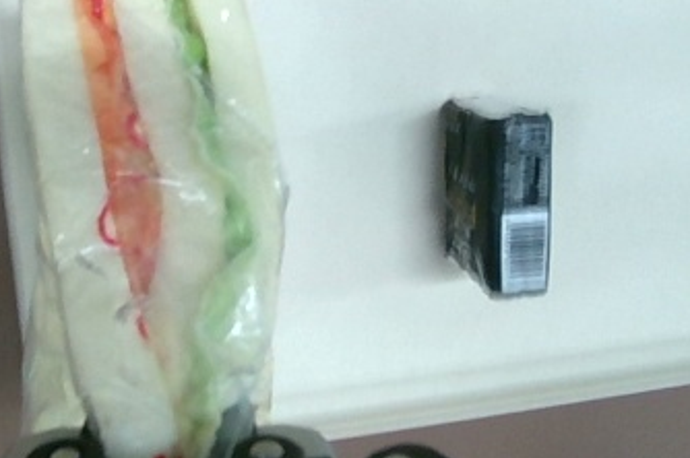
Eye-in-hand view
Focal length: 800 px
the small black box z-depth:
310 mm
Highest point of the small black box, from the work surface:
60 mm
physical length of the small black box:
74 mm
